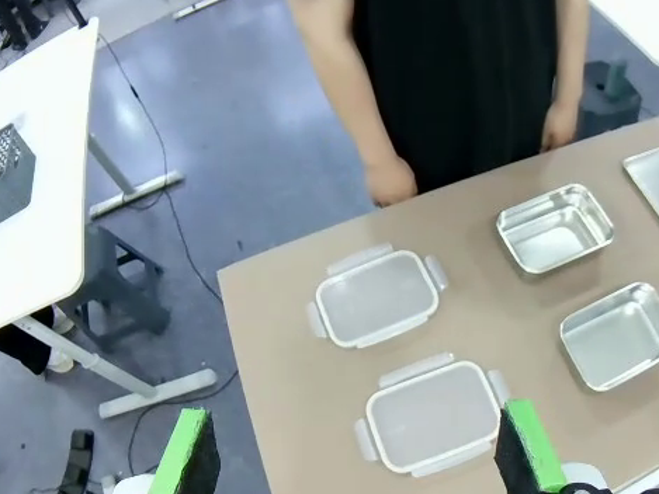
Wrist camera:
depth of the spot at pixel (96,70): 2991 mm
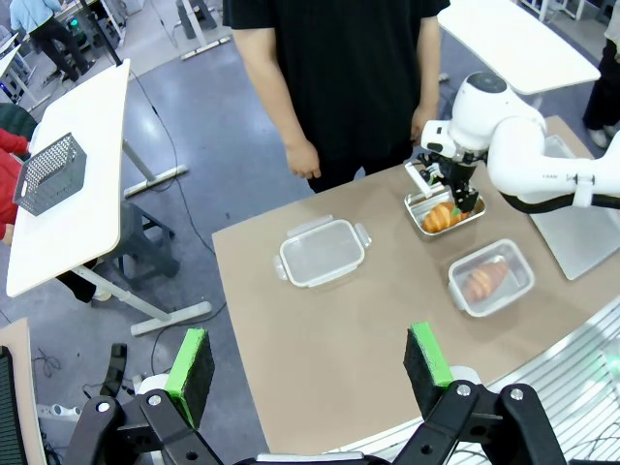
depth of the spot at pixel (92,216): 1020 mm
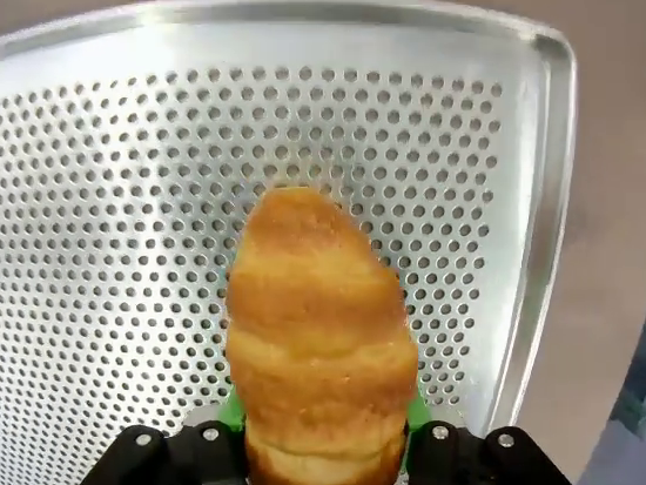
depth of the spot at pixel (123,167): 152 mm
